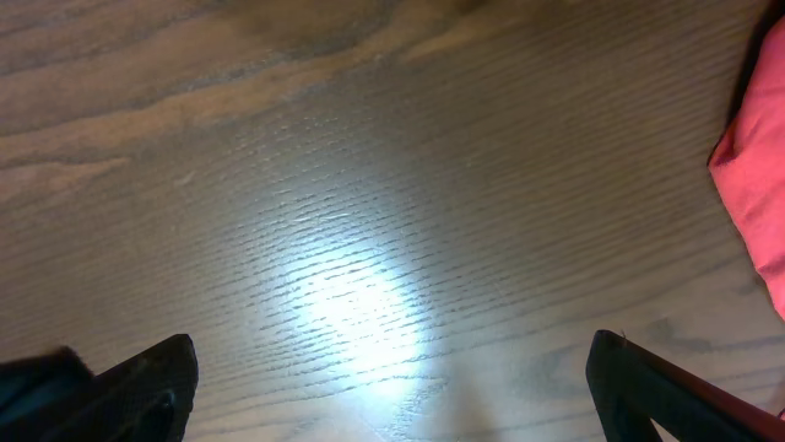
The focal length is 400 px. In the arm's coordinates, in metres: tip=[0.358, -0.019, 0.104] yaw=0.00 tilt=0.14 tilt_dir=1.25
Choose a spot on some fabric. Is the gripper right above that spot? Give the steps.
Fabric: at (748, 157)
Spot straight below the gripper: (380, 220)
Error right in the image: about 0.180 m
Error up in the image: about 0.034 m
Image right, in the arm's axes = (cos(yaw), sin(yaw)) = (cos(0.00), sin(0.00)) = (1.000, 0.000)
Image up, in the arm's axes = (-sin(yaw), cos(yaw)) = (0.000, 1.000)
Move = error right * image right + error up * image up = 0.180 * (1.000, 0.000) + 0.034 * (0.000, 1.000) = (0.180, 0.034) m
Target = tip + move = (0.358, -0.019) + (0.180, 0.034) = (0.538, 0.015) m
Distance to move = sqrt(0.180^2 + 0.034^2) = 0.183 m
Lined up (within 0.02 m)? 0.183 >= 0.02, so no
